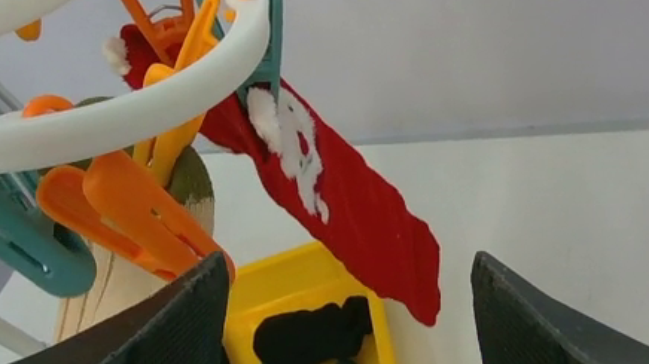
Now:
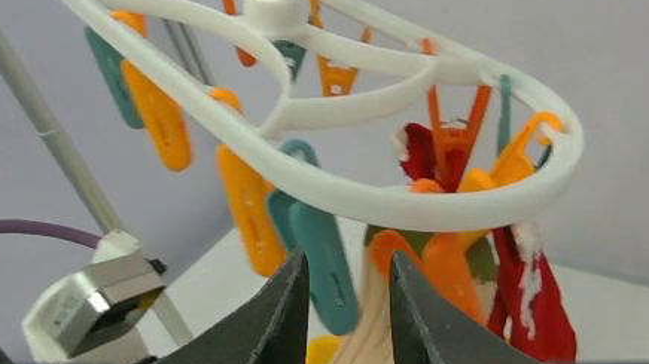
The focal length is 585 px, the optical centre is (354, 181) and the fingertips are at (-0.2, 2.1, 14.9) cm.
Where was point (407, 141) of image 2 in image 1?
[124, 50]
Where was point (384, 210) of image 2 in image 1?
out of view
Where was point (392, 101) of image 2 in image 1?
[26, 2]
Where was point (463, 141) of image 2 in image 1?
[181, 31]
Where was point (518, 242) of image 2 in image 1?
[261, 134]
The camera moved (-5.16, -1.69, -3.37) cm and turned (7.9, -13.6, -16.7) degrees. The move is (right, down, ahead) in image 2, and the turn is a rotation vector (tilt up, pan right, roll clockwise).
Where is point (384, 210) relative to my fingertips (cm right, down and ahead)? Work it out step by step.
Same point in image 1: out of view, so can't triangulate
Estimated depth ≈ 16.9 cm
Right of the camera = (x − centre x) × depth ÷ focal length = (384 − 354) × 16.9 ÷ 585 = 0.9 cm
Down from the camera = (y − centre y) × depth ÷ focal length = (210 − 181) × 16.9 ÷ 585 = 0.8 cm
From the fingertips = (right, down, depth) − fingertips = (0.9, 0.8, 16.9) − (-0.2, 2.1, 14.9) = (1.1, -1.3, 2.0) cm
Between the fingers? no
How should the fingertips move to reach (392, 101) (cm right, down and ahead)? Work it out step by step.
Same point in image 1: (26, 2)
Lens distortion: small
Without the rotation = (26, 2) rotated by (-7.9, 13.6, 16.7) degrees = (241, 41)
Shift in x = 241 − 392 = -151 px
Pixels from centre = 241 − 354 = -113 px
Depth = (focal length × move right − pixels from centre × move ahead) ÷ shift = (585 × (-5.16) − (-113) × (-3.37)) ÷ (-151) = (-3018.6 − 380.81) ÷ (-151) = -3399.41 ÷ (-151) = 22.5 cm
Right of the camera = (x − centre x) × depth ÷ focal length = (392 − 354) × 22.5 ÷ 585 = 1.5 cm
Down from the camera = (y − centre y) × depth ÷ focal length = (101 − 181) × 22.5 ÷ 585 = -3.1 cm
From the fingertips = (right, down, depth) − fingertips = (1.5, -3.1, 22.5) − (-0.2, 2.1, 14.9) = (1.7, -5.2, 7.6) cm
Between the fingers? no
